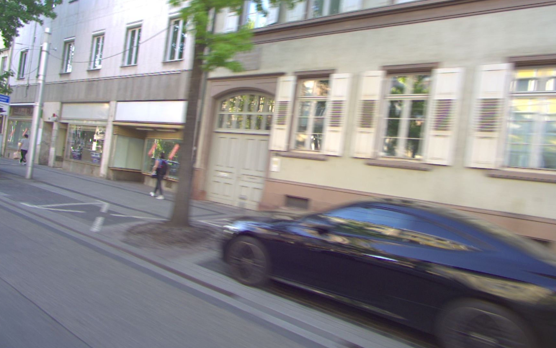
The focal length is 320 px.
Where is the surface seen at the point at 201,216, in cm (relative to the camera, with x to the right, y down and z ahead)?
(-223, 121, 938)

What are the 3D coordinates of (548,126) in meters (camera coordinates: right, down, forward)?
(6.34, -1.07, 7.29)

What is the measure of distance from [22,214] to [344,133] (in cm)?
815

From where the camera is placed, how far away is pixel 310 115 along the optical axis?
10.1 m

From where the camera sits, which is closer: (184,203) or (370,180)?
(184,203)

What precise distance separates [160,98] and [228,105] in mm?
3659

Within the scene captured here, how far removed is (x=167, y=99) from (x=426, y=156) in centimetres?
1057

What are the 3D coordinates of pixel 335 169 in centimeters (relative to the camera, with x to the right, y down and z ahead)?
(170, -12, 931)

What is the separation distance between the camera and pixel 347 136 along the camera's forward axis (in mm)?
9185

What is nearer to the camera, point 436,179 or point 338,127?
point 436,179

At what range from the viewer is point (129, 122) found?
15.1 metres

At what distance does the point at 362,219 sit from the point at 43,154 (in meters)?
22.3

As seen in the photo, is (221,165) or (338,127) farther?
(221,165)

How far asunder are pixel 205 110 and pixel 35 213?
21.7 ft

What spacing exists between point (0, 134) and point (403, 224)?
97.5 ft

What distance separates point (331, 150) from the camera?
9.42m

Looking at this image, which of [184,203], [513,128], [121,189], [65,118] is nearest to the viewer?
[184,203]

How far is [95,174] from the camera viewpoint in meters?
16.5

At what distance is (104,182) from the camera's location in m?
15.1

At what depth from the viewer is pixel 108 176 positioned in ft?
52.3

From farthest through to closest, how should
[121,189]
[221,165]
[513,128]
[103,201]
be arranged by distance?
[121,189]
[221,165]
[103,201]
[513,128]

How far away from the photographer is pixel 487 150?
7240 millimetres

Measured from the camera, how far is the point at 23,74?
22768 mm
